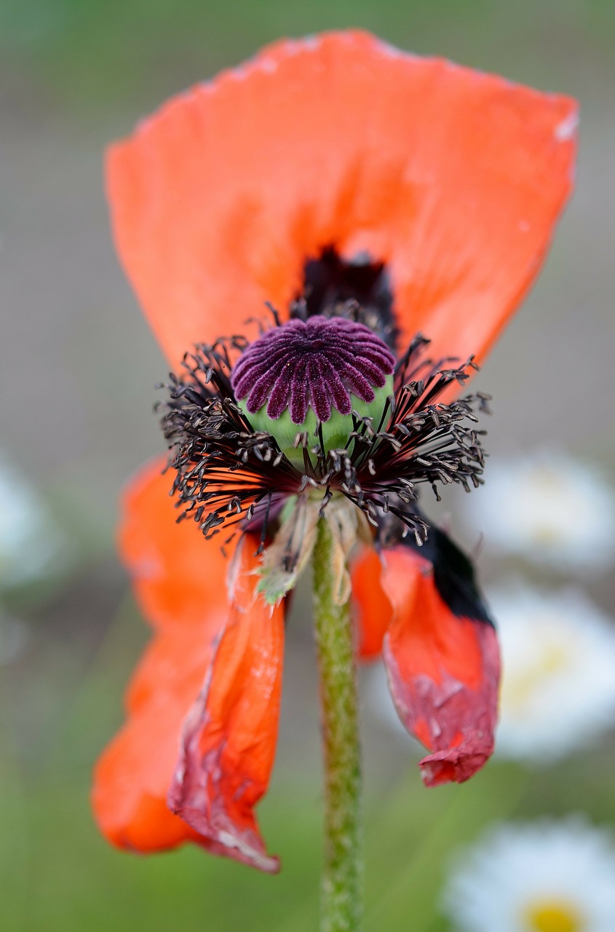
<question>Find how much deeper the spot at pixel (407, 268) is than the purple ridged crown located at (311, 367) in this image.</question>
<answer>~3.8 cm.</answer>
<question>From where this photo was taken, how far away is the wilted petal located at (439, 672)?</question>
<answer>~22.3 cm.</answer>
<question>What is the depth value of the spot at pixel (152, 143)?</question>
<answer>~26.7 cm.</answer>
<question>Check whether the distance from the camera to the spot at pixel (399, 162) exceeds 10 cm.</question>
<answer>Yes.</answer>
<question>how far away is the spot at pixel (407, 268) from the purple ridged crown located at (311, 367)</question>
<answer>~4.5 cm.</answer>
<question>what is distance of the spot at pixel (462, 277) to the camera</question>
<answer>~25.2 cm.</answer>
<question>If you measured straight from the spot at pixel (152, 143) to the wilted petal located at (439, 672) with a ruler, what would you get?</question>
<answer>~10.4 cm.</answer>
<question>I'd like to know the distance between the spot at pixel (462, 277) and the spot at pixel (399, 162).</question>
<answer>~2.2 cm.</answer>
